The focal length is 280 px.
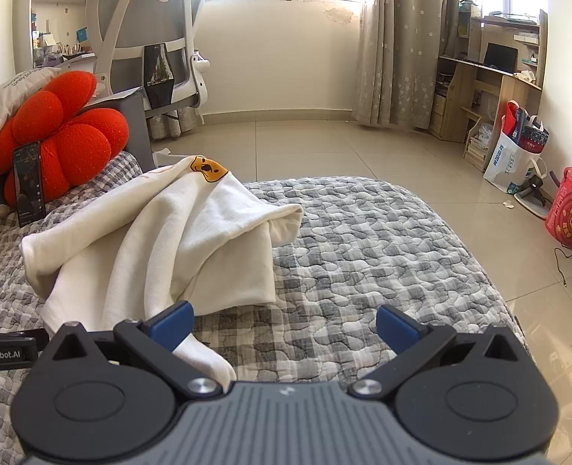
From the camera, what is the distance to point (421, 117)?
1.986m

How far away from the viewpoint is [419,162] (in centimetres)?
158.3

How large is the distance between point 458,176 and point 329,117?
3.807ft

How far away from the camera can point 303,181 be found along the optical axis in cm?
44.2

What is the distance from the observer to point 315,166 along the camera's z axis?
1.472 meters

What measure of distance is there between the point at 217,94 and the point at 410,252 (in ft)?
7.062

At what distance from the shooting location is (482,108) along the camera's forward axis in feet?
5.502

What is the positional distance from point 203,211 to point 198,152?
151.0 centimetres

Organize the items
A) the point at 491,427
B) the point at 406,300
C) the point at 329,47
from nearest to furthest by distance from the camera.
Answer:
the point at 491,427 < the point at 406,300 < the point at 329,47

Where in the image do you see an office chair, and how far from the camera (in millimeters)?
(150, 54), 796 millimeters

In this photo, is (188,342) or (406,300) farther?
(406,300)

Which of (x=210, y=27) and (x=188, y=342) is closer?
(x=188, y=342)

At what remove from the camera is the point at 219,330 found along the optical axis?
227 mm

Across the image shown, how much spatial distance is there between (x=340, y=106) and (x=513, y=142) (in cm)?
141.5

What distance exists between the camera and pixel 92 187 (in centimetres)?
52.0

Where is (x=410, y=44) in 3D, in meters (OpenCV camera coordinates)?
(0.936, -1.416, 1.614)

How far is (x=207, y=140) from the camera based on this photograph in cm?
178.5

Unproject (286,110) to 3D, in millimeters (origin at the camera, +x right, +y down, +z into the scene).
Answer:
(8, -985, 2132)

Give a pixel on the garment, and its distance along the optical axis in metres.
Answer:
(162,236), 0.226 metres
